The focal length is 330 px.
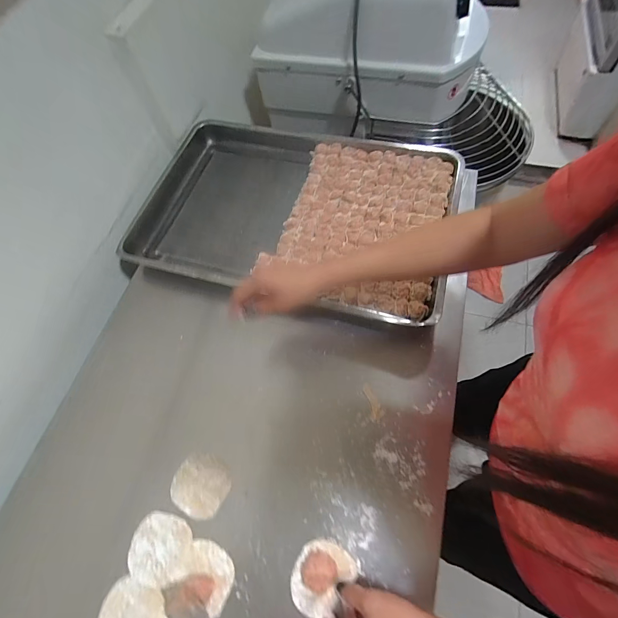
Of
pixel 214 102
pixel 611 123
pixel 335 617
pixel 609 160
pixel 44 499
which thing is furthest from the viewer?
pixel 611 123

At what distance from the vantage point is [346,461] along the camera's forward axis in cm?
46.8

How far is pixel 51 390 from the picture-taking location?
0.752m

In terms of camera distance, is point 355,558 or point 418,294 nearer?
point 355,558

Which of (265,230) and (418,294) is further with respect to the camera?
(265,230)

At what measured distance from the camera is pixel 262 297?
43.4 centimetres

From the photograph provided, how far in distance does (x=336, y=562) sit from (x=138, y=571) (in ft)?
0.852

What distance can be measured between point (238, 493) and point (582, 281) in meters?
0.464

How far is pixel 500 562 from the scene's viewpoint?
562mm

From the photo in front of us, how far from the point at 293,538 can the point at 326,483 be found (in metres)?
0.078

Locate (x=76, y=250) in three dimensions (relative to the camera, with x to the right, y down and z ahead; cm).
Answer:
(-45.0, -11.3, 66.2)

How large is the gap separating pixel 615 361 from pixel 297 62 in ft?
2.765

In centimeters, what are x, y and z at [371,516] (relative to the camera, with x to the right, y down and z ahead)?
(8.5, 27.5, 44.0)

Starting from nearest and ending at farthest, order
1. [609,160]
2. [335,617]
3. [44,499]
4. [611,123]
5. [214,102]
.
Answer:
[609,160] → [335,617] → [44,499] → [214,102] → [611,123]

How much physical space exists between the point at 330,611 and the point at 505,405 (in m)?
0.322

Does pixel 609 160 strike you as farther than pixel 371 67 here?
No

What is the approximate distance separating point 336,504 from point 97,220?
64.9 cm

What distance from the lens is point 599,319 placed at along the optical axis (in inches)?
7.65

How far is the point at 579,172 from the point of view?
10.43 inches

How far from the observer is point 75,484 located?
26.93 inches

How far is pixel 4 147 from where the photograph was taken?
0.510 metres

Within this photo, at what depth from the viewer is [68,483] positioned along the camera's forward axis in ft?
2.232

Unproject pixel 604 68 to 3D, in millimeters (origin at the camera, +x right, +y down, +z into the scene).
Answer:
(1103, -897, 1202)
